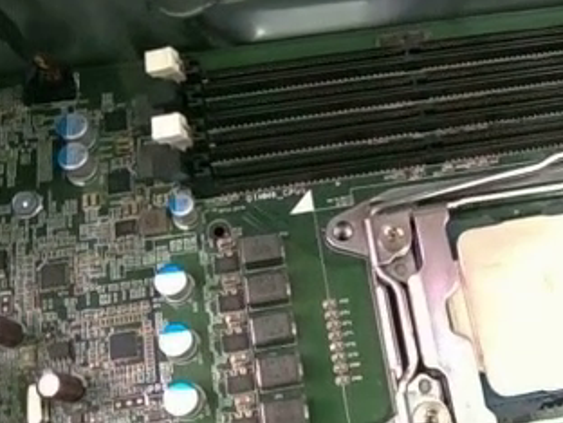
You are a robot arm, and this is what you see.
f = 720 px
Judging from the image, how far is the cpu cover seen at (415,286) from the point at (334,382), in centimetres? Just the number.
3
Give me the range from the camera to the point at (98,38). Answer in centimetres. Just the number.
21
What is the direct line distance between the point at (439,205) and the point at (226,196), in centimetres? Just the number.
6
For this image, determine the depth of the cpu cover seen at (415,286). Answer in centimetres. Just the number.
18
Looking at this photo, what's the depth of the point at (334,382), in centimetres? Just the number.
18
